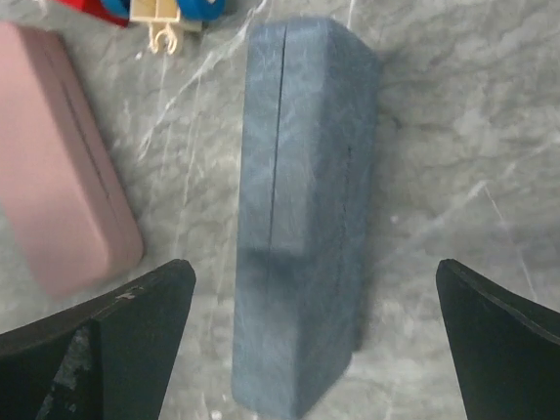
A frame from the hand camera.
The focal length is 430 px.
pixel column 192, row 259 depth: 26.6 centimeters.
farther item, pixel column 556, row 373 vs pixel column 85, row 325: Pixel column 85, row 325.
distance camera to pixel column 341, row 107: 16.8 centimeters.
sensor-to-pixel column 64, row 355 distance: 8.4 centimeters.
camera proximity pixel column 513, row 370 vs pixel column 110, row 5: Pixel column 513, row 370.
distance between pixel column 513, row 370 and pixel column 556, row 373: 1.7 centimeters.
